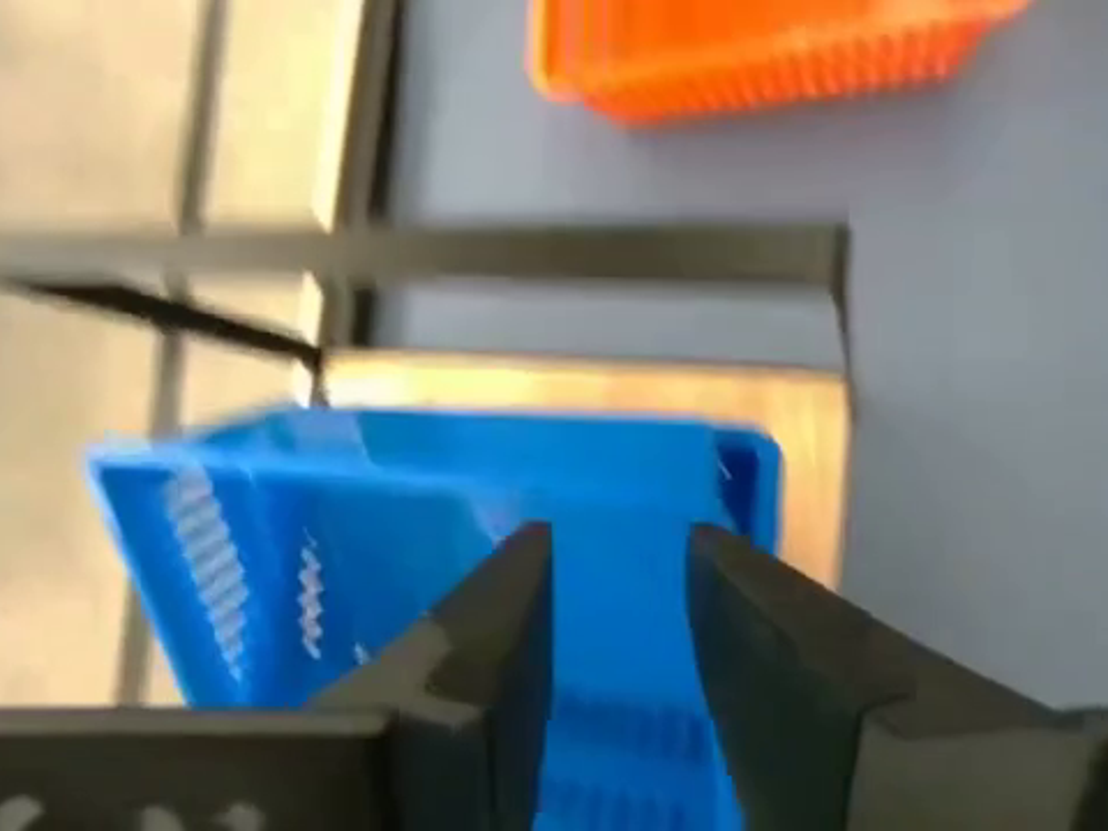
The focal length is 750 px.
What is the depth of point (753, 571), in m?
0.087
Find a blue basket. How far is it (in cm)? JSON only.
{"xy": [303, 520], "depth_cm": 23.1}
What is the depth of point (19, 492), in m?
1.586
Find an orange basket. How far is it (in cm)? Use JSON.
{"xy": [836, 45], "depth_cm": 23.8}
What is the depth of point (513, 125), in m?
0.328
